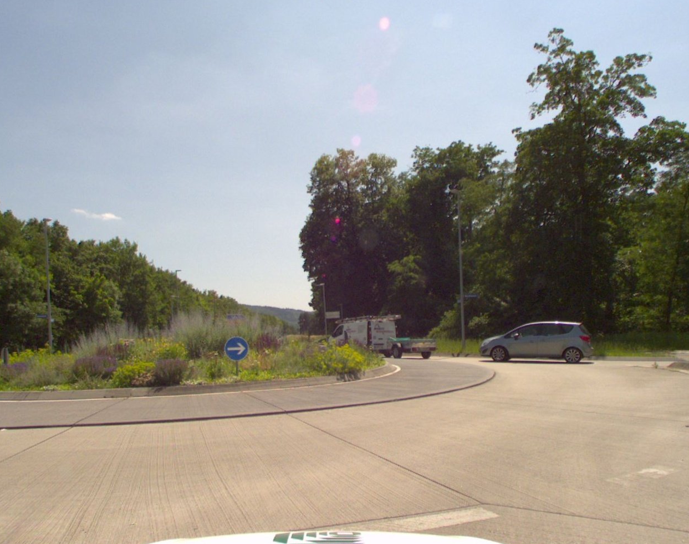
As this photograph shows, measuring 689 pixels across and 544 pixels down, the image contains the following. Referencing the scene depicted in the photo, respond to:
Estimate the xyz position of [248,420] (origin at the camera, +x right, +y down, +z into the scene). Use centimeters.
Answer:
(-156, 236, 838)

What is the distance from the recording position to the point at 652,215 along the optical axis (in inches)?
1488

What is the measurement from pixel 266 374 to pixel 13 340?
48.4m

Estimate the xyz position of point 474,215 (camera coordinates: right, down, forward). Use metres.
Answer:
(10.90, -4.55, 47.50)

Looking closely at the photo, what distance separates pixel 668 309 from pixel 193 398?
3817 cm

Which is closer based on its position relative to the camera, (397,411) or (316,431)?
(316,431)

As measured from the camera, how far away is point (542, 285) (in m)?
38.6

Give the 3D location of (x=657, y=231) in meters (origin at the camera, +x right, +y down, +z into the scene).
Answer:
(21.57, -2.63, 39.41)

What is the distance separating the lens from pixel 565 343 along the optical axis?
2065 centimetres

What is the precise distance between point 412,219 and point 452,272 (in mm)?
7995

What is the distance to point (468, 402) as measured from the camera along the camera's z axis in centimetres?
986

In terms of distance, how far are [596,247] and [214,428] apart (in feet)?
103

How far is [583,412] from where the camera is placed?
8.73 m

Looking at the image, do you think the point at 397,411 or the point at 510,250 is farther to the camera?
the point at 510,250

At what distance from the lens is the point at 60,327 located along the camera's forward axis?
57215mm

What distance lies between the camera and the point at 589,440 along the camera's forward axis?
680cm

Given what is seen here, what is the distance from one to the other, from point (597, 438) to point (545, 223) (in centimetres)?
3239

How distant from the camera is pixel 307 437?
280 inches

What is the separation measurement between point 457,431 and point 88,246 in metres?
76.9

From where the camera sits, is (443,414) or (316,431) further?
(443,414)

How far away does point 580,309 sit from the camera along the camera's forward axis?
112ft

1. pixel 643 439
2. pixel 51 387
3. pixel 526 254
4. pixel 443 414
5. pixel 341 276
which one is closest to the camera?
pixel 643 439

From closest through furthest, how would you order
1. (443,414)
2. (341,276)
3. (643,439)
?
1. (643,439)
2. (443,414)
3. (341,276)
